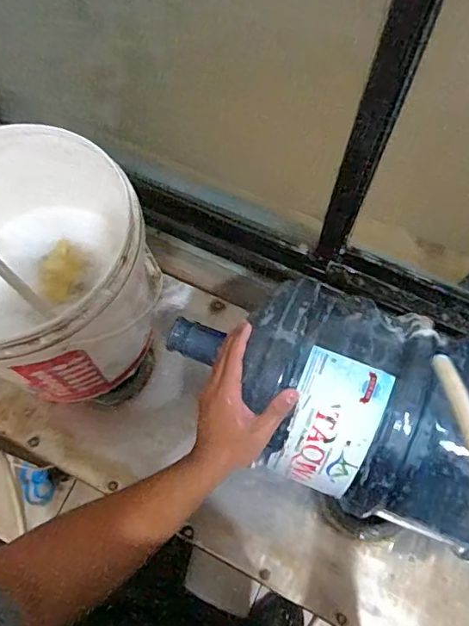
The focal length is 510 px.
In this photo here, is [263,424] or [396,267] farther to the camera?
[396,267]

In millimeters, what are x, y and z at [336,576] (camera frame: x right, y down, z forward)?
(142, 366, 711)

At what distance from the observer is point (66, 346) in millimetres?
570

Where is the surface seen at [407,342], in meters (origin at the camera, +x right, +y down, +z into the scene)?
(0.198, 0.034, 0.592)

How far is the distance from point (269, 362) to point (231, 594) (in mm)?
978

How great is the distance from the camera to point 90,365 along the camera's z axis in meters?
0.683

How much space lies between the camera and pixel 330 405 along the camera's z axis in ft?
1.848

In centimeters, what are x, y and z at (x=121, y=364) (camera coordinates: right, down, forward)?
(-17.2, 7.9, 76.7)

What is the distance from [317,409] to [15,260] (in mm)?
500

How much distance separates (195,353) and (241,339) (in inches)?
5.03

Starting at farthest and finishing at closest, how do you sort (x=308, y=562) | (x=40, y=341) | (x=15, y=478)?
(x=15, y=478), (x=308, y=562), (x=40, y=341)

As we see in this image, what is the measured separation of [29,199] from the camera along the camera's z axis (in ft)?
2.334

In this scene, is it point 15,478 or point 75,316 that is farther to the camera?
point 15,478

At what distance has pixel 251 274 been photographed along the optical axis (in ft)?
2.871

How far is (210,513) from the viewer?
73.5 cm

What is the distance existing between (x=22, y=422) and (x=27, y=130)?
0.430 m

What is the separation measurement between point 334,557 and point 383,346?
333 mm

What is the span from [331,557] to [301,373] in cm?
31.8

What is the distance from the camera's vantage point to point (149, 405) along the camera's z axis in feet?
2.689

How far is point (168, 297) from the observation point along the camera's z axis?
87.8 centimetres

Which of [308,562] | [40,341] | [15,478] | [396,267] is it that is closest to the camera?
[40,341]

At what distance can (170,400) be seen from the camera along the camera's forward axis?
0.825m
